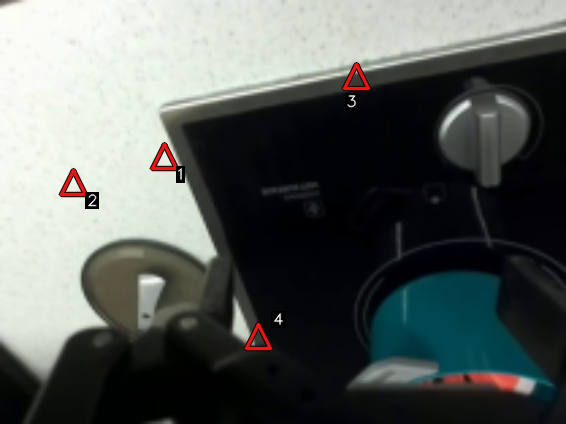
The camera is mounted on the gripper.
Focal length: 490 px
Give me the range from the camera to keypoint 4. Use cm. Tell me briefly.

That's 37.4 centimeters.

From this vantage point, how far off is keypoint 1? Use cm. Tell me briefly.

Depth: 29.3 centimeters.

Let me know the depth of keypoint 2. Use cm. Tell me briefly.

It's roughly 31.5 centimeters from the lens.

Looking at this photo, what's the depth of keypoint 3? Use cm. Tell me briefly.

About 24.3 centimeters.

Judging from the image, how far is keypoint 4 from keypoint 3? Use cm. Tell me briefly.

approx 21.6 centimeters

